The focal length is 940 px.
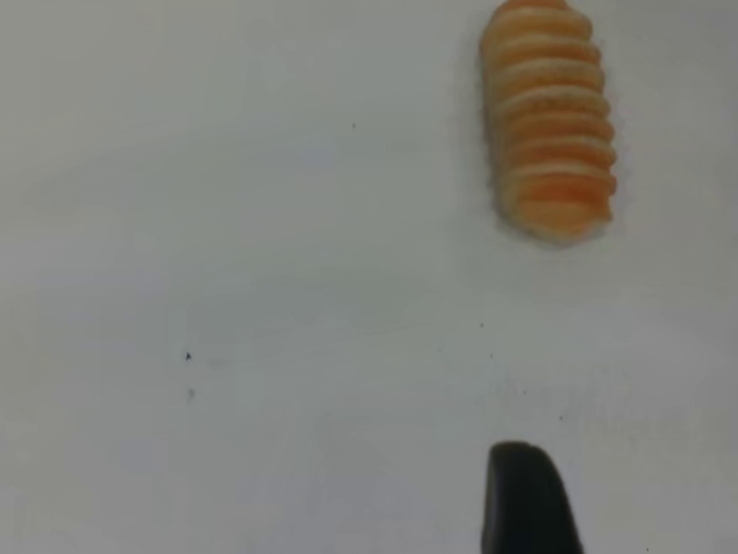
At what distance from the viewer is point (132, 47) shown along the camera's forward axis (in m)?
0.582

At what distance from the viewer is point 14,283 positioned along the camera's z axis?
51.7cm

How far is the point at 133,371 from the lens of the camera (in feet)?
1.614

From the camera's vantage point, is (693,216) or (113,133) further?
(113,133)

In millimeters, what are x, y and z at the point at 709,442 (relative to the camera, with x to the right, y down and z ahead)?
(164, 80, 461)

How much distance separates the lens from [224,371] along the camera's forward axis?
0.489 meters

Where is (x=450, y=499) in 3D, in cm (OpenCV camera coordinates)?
(3.9, 10.7, 45.5)

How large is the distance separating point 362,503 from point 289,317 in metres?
0.106

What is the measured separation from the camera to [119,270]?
1.696 feet

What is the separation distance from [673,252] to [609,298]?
0.044 m

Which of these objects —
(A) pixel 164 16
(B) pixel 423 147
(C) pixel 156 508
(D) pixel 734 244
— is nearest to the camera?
(C) pixel 156 508

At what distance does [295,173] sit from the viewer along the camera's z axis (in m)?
0.537

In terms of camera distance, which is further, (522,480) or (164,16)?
(164,16)

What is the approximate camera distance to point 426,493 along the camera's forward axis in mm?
457

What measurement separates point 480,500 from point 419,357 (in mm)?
79

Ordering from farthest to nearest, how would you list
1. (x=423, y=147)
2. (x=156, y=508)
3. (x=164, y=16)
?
(x=164, y=16)
(x=423, y=147)
(x=156, y=508)

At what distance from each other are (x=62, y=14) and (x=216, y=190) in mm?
167

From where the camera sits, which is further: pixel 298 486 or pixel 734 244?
pixel 734 244

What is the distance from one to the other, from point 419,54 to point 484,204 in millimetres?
108

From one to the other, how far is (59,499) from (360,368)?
6.42 inches

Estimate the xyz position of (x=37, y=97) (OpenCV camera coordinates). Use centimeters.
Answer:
(-19.9, -10.8, 56.9)

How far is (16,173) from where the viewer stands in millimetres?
547

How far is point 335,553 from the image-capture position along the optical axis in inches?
17.61
